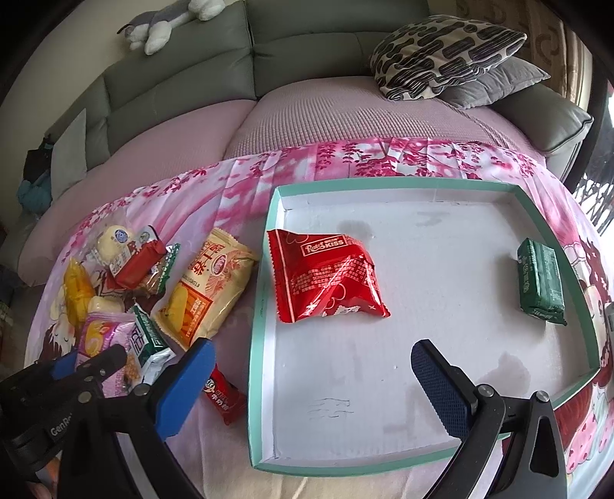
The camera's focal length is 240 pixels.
[request] What distance separates the red packet located at (326,276) from the camera (millimeters)?
[reply] Roughly 132 millimeters from the viewpoint.
[request] Determine the physical width of the red packet located at (326,276). In millimeters, please.
[reply] 64 millimeters
[request] How far is the small red candy located at (224,395) from the yellow-orange packet located at (207,283) (millimeters)?
[reply] It comes to 84 millimeters.
[request] Of the teal-rimmed tray located at (264,268) and the small red candy located at (224,395), which sits deeper in the scene?
[reply] The farther one is the teal-rimmed tray.
